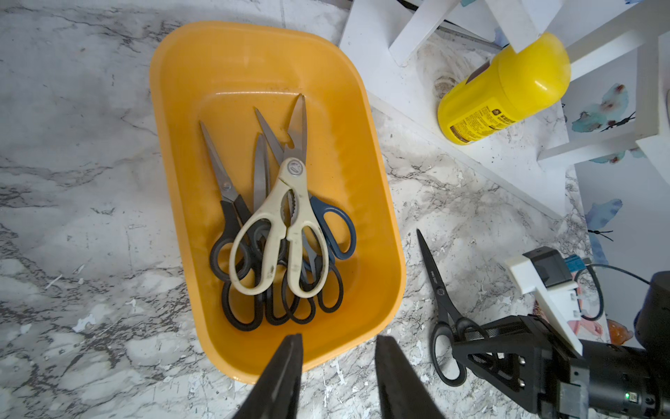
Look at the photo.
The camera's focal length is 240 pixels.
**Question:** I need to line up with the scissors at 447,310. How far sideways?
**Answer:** 14 cm to the right

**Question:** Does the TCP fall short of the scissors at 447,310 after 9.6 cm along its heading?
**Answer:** yep

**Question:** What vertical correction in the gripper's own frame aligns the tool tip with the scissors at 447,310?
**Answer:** 15 cm down

